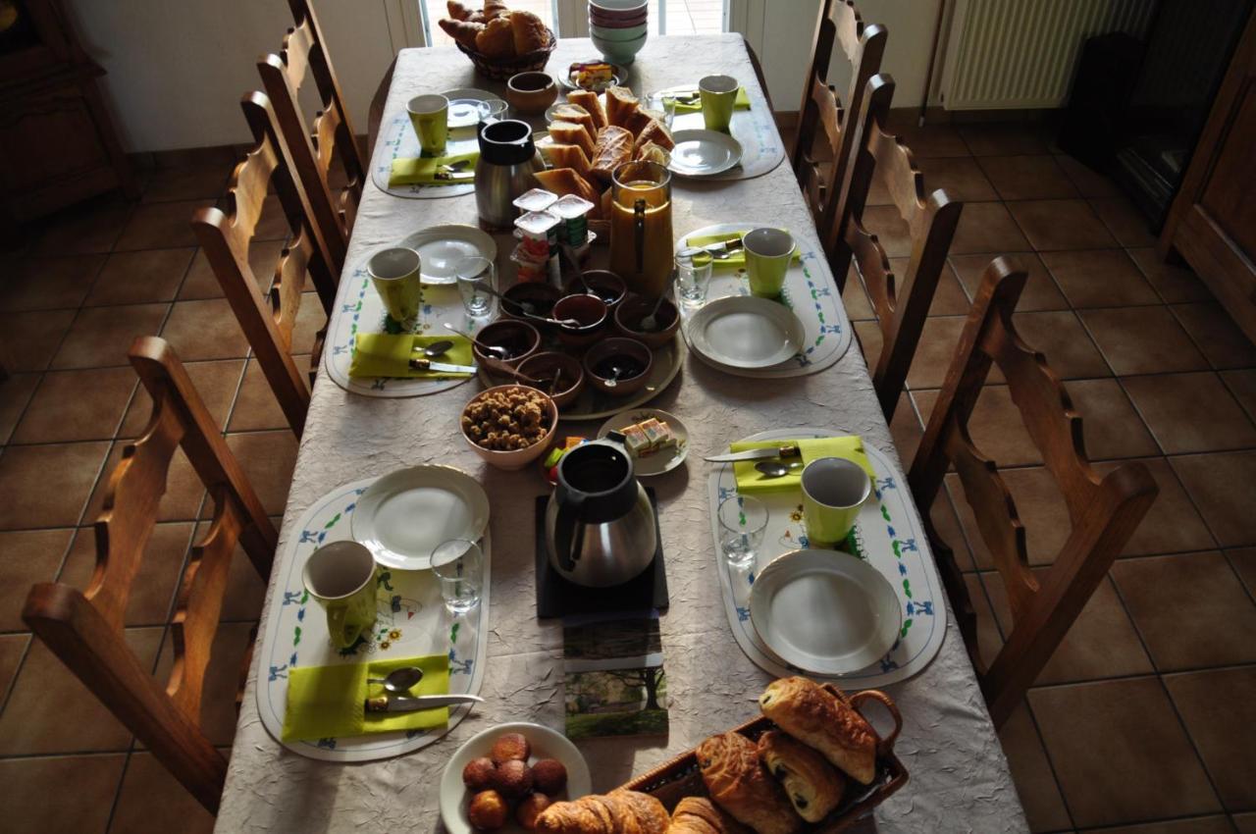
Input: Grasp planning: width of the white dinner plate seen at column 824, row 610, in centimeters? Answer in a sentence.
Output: The white dinner plate seen at column 824, row 610 is approximately 18.9 cm in width.
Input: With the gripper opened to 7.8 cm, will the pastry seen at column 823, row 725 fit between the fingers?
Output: Yep
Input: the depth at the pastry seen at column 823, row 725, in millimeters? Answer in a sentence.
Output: In camera coordinates, the pastry seen at column 823, row 725 has a depth of 1425 mm.
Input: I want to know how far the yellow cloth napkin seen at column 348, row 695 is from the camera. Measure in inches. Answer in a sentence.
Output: The yellow cloth napkin seen at column 348, row 695 lies at roughly 63.7 in from the camera.
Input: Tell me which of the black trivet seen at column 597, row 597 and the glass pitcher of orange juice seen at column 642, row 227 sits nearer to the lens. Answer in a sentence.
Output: Looking at the black trivet seen at column 597, row 597 and the glass pitcher of orange juice seen at column 642, row 227, the camera sits closer to the black trivet.
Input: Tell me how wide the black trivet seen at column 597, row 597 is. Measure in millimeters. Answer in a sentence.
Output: The width across the black trivet seen at column 597, row 597 works out to 171 mm.
